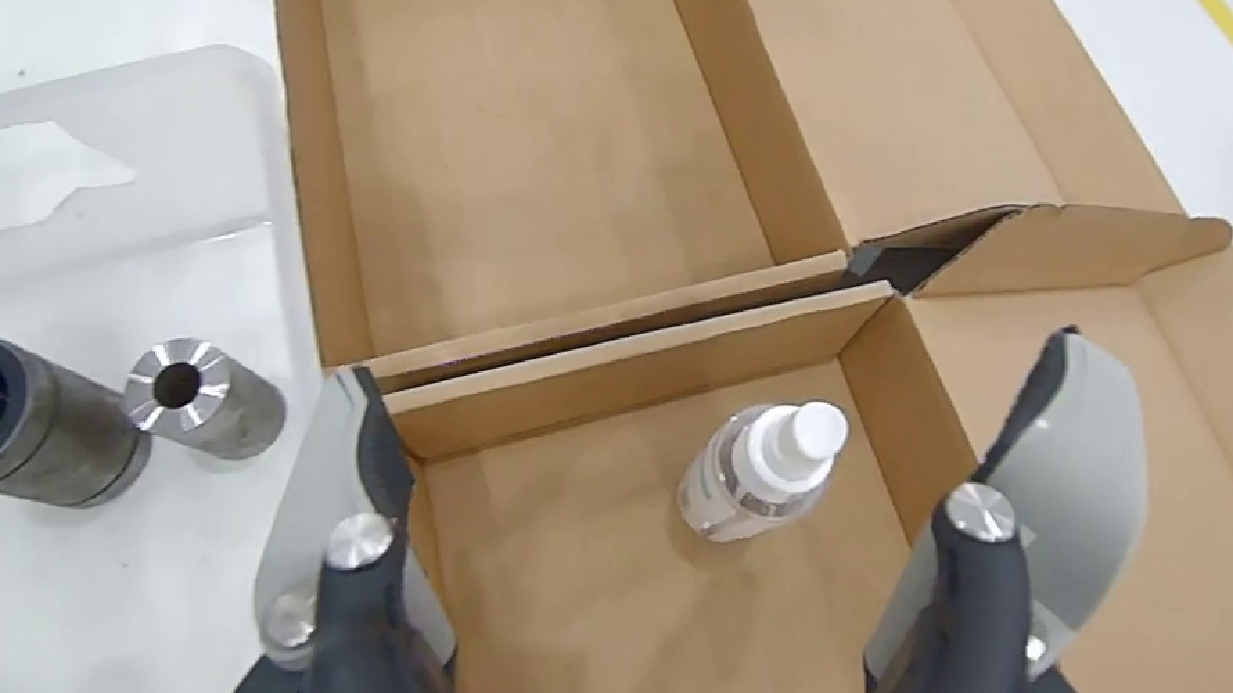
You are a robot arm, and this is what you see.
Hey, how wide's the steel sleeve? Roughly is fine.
4 centimetres

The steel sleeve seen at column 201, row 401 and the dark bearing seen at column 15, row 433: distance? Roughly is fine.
6 centimetres

